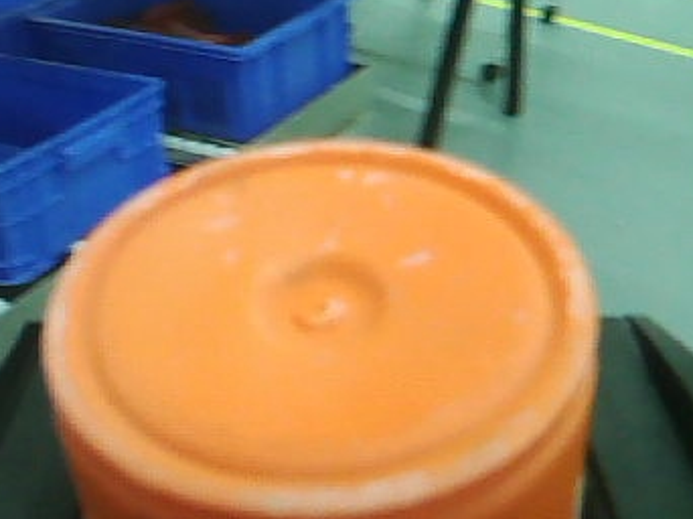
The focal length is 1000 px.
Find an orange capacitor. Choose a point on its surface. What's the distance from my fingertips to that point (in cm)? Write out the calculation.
Where the fingertips would meet: pixel (324, 362), depth ≈ 12.0 cm
Orange capacitor: pixel (321, 351), depth ≈ 8.4 cm
Forward = object depth - fingertip depth = 8.4 - 12.0 = -3.6 cm
Right of the fingertips ≈ 0.0 cm
Down from the fingertips ≈ -1.0 cm
Total distance = √(forward² + right² + down²) = √((-3.6)² + 0.0² + (-1.0)²) = 3.7 cm
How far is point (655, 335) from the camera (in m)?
0.110
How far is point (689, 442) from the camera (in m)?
0.097
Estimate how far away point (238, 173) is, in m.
0.100
